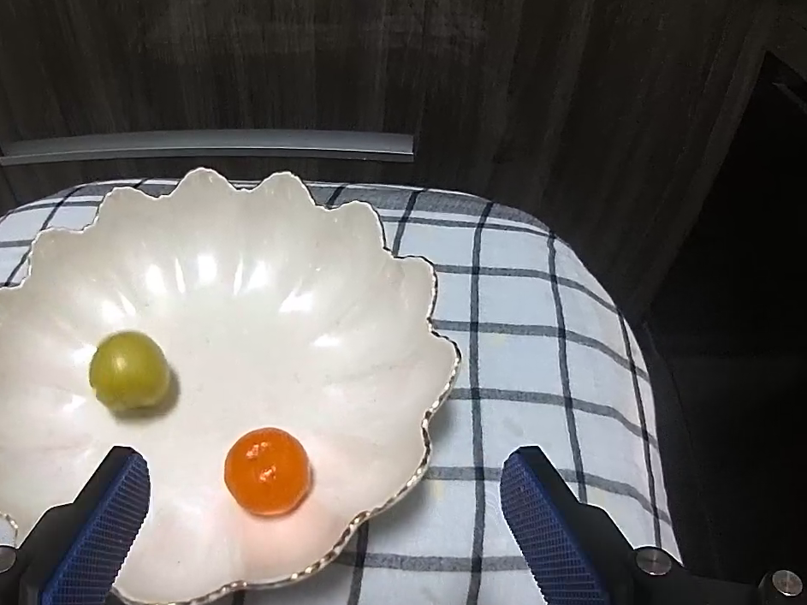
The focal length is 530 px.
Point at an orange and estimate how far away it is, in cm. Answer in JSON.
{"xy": [267, 472], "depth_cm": 25.0}
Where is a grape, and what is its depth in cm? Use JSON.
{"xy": [128, 369], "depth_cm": 27.7}
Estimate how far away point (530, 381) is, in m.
0.321
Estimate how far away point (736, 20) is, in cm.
39.9
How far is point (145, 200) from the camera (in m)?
0.358
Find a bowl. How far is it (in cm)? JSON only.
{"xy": [44, 314], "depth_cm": 32.1}
